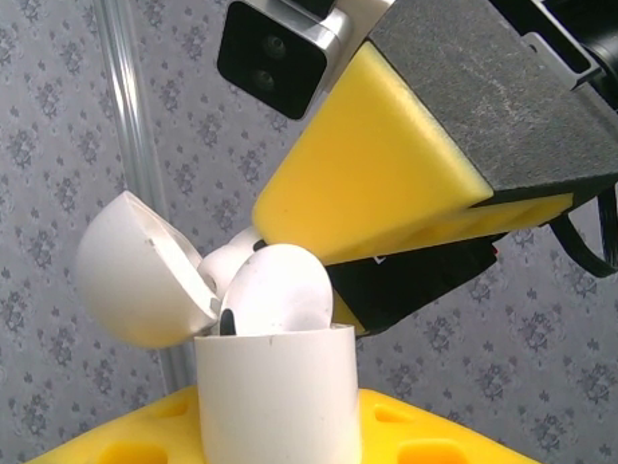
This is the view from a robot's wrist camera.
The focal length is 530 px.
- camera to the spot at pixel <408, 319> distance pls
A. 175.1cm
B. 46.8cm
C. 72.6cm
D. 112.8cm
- C.
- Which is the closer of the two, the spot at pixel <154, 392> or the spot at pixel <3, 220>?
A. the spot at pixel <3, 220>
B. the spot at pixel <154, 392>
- A.
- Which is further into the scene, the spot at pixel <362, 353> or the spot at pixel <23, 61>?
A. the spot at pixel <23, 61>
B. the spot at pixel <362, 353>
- B.
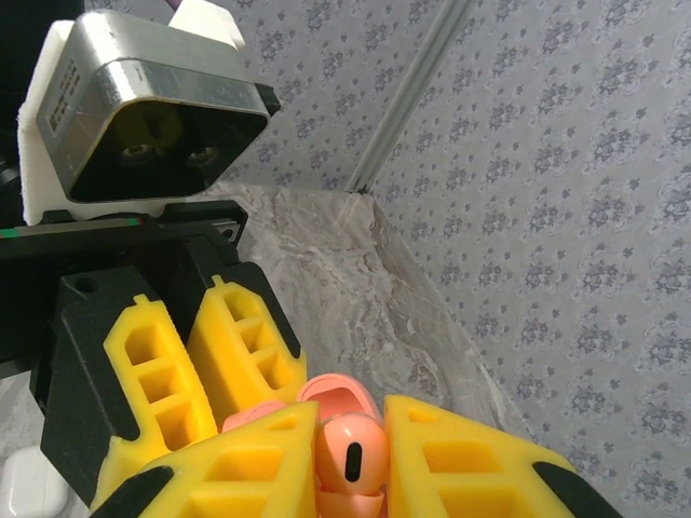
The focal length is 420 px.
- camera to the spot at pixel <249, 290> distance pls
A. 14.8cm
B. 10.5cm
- A.
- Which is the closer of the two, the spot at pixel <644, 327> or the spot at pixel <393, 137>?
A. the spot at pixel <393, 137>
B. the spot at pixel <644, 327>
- B.
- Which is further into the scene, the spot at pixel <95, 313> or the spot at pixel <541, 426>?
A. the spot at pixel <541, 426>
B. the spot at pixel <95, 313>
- A.
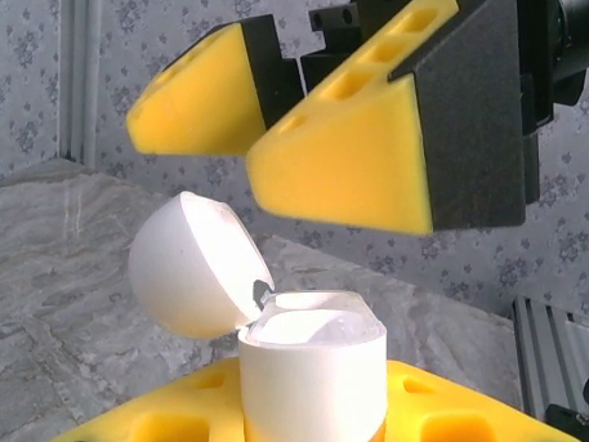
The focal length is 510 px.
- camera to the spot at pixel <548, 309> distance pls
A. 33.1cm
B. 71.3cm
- B.
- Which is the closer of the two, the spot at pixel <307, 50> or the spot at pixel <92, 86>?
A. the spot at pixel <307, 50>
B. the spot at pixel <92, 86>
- A.
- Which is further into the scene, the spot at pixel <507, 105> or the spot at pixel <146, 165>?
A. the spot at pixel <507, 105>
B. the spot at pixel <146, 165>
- B.
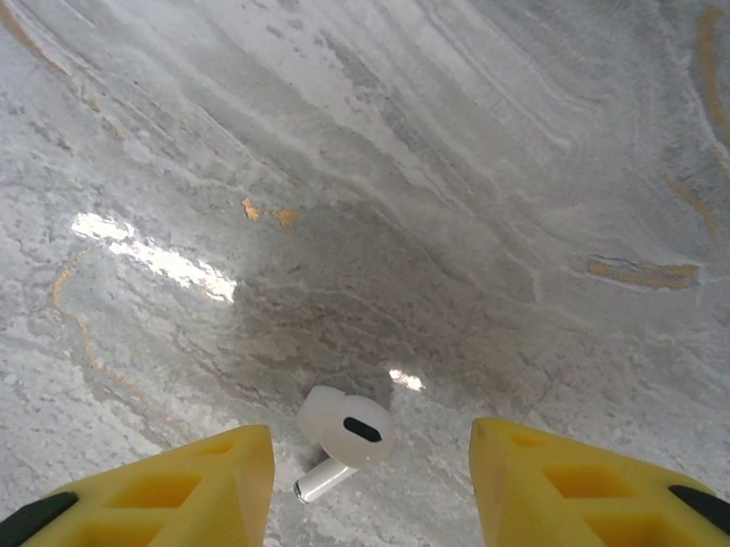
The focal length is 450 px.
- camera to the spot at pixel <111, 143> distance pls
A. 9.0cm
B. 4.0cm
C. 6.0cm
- A.
